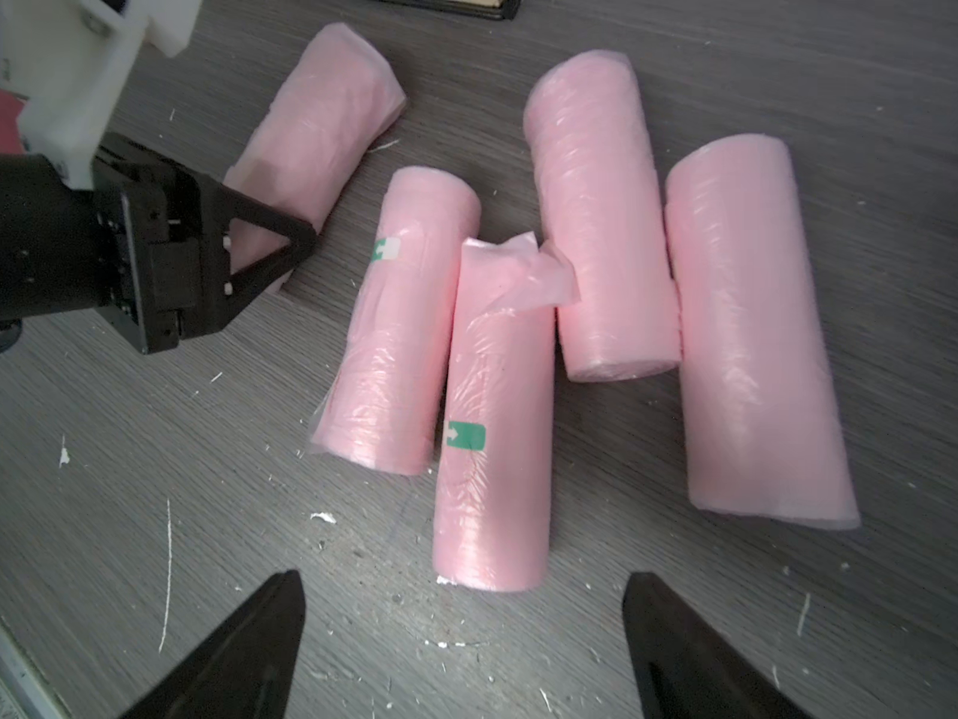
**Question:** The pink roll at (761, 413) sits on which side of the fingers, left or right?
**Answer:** right

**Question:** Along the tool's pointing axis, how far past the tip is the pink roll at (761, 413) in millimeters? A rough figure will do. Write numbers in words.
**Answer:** fifty-nine millimetres

